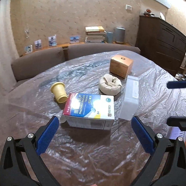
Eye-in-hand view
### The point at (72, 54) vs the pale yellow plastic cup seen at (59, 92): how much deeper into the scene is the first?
About 79.2 cm.

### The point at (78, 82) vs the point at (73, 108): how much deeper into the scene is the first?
About 10.8 cm.

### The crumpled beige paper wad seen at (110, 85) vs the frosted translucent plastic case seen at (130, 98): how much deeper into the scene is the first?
About 6.3 cm.

